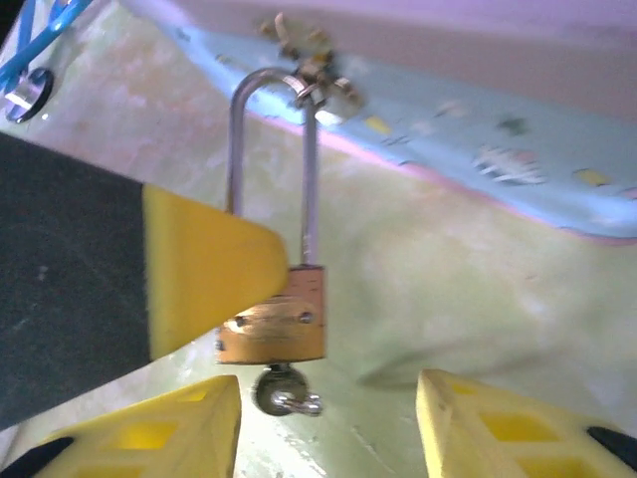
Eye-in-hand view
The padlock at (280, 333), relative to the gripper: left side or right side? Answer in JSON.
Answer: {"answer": "left"}
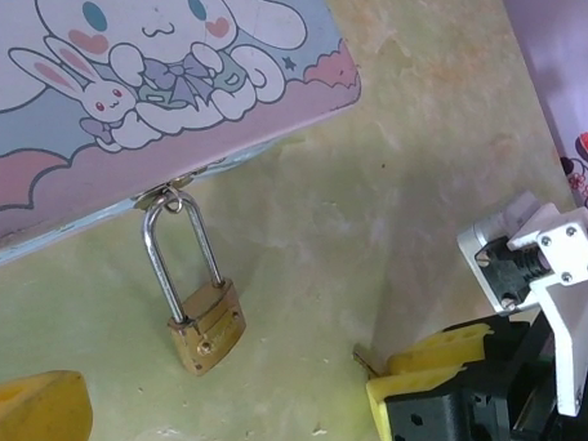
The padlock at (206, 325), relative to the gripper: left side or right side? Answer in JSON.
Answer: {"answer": "left"}
